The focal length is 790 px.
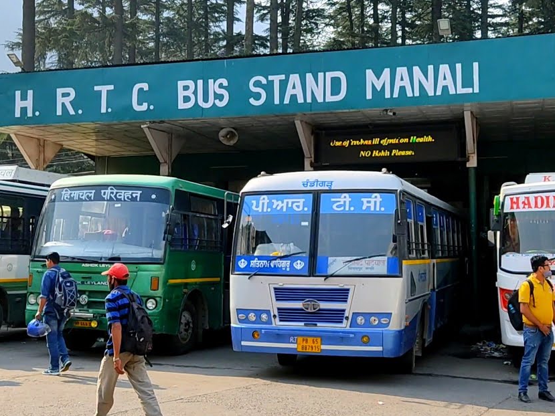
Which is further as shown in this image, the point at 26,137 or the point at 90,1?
the point at 90,1

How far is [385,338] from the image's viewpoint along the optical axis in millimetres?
10288

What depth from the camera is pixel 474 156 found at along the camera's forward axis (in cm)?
1703

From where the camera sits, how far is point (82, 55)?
113 feet

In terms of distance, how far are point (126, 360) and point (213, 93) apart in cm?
1088

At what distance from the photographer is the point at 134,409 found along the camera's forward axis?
27.7ft

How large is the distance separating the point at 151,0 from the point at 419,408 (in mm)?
34868

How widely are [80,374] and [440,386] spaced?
16.3ft

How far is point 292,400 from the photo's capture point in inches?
362

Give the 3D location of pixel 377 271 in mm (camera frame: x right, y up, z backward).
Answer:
(1319, -836, -10488)

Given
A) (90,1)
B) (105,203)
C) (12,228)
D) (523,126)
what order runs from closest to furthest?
1. (105,203)
2. (12,228)
3. (523,126)
4. (90,1)

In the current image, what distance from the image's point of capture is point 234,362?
42.0ft

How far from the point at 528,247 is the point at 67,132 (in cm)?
1247

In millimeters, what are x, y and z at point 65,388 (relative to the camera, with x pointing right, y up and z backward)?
(-2583, -2203, -9761)

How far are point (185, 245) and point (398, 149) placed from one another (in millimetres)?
6607

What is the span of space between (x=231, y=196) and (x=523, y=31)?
80.6ft

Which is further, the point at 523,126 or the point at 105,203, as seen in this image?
the point at 523,126

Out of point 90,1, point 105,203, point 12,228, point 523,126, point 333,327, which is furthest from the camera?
point 90,1

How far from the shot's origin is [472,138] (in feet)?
55.7

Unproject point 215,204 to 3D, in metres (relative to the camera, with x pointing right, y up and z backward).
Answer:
(-1.16, 0.07, -14.81)

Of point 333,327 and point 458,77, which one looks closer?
point 333,327

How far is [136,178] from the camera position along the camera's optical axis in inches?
516

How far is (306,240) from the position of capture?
10.9 meters
